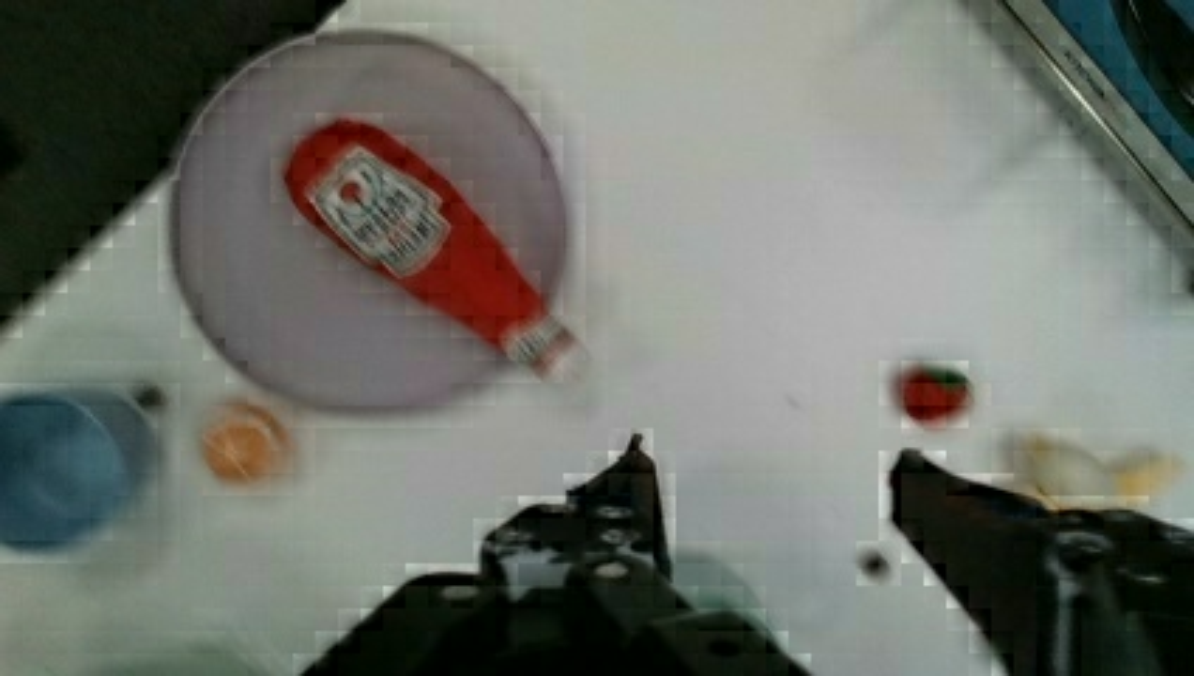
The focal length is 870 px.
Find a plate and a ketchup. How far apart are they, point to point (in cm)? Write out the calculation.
Plate: at (280, 322), depth ≈ 56.7 cm
Ketchup: at (423, 246), depth ≈ 54.2 cm
Gap in the image plane ≈ 10.9 cm
Depth gap = 56.7 - 54.2 = 2.5 cm
Distance = √(gap in the image plane² + depth gap²) = √(10.9² + 2.5²) = 11.2 cm
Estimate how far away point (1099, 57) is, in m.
0.577
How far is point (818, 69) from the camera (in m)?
0.589
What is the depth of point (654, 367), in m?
0.581
